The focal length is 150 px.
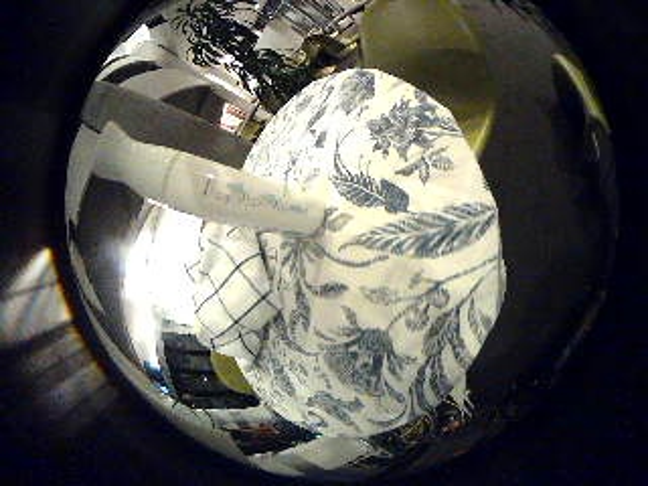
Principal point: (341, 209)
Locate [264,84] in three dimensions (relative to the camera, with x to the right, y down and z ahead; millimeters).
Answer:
(-857, -1284, 1255)

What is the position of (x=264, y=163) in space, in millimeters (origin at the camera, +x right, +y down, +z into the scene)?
(-229, -116, 403)

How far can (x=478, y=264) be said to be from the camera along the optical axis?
73 millimetres

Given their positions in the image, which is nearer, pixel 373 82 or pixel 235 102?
pixel 373 82

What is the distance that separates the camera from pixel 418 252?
10.1cm

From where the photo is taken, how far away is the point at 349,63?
1.928 meters

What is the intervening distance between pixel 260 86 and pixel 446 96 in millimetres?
1855

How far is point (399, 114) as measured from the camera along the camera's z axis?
0.143 meters

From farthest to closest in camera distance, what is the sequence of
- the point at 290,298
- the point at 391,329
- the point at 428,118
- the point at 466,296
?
1. the point at 290,298
2. the point at 428,118
3. the point at 391,329
4. the point at 466,296

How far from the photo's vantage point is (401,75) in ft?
1.349

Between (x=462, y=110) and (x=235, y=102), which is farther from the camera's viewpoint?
(x=235, y=102)

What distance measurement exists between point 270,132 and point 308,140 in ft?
1.085

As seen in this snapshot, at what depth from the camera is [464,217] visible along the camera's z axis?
87mm

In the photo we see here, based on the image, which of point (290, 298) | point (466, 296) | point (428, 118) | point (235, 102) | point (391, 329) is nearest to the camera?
point (466, 296)

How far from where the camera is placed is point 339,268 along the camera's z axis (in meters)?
0.142

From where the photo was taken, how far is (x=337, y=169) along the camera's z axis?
7.20 inches

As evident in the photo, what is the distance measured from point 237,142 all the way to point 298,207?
189.9cm

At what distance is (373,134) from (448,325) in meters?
0.185

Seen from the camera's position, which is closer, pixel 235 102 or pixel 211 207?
pixel 211 207

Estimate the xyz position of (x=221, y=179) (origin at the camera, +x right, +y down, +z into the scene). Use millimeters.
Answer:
(-99, -19, 102)

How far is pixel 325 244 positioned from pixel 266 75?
6.036 feet

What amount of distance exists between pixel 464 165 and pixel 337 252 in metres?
0.136

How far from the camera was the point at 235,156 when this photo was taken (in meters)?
1.420
